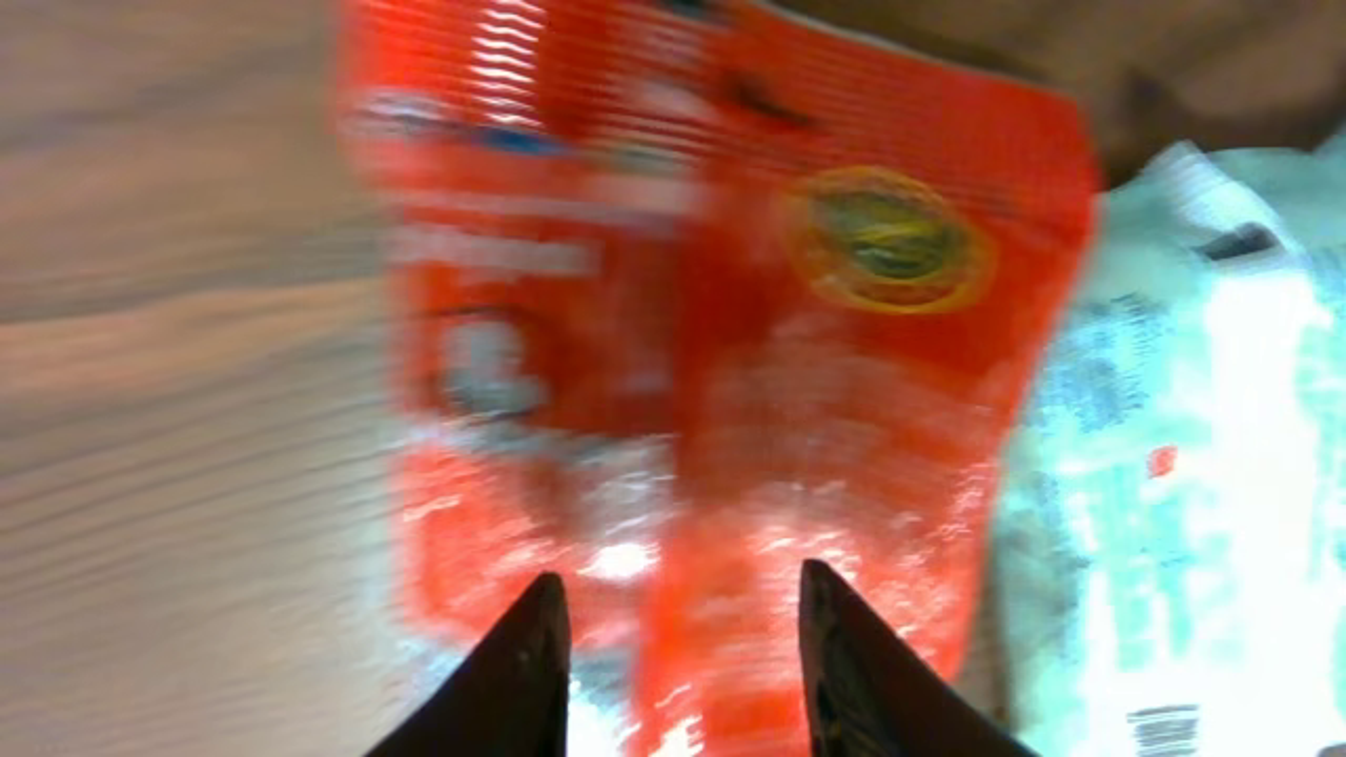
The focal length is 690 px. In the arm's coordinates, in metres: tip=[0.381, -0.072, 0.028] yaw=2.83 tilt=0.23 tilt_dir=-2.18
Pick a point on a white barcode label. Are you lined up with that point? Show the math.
White barcode label: at (1161, 724)
Going straight down, the gripper lands at: (658, 563)
Error right in the picture ≈ 0.096 m
Error up in the picture ≈ -0.037 m
Picture right, in the arm's axes = (cos(yaw), sin(yaw)) = (cos(2.83), sin(2.83)) = (-0.952, 0.307)
Picture up, in the arm's axes = (-sin(yaw), cos(yaw)) = (-0.307, -0.952)
Move = error right · picture right + error up · picture up = 0.096 · (-0.952, 0.307) + (-0.037) · (-0.307, -0.952) = (-0.080, 0.065) m
Target = tip + move = (0.381, -0.072) + (-0.080, 0.065) = (0.301, -0.007) m
Distance to move = √((-0.080)² + 0.065²) = 0.103 m
Lined up (within 0.02 m)? 0.103 ≥ 0.02, so no
